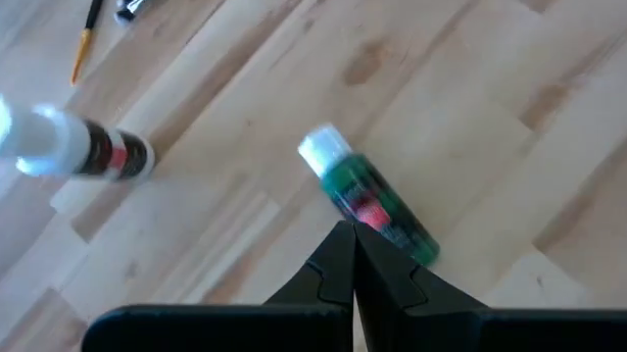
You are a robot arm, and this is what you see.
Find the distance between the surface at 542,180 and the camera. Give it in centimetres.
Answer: around 20.8 cm
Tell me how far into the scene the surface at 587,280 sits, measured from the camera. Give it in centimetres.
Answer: around 20.1 cm
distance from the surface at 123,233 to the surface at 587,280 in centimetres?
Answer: around 30.8 cm
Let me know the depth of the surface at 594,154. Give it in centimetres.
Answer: around 20.7 cm
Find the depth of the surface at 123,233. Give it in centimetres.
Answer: around 23.3 cm
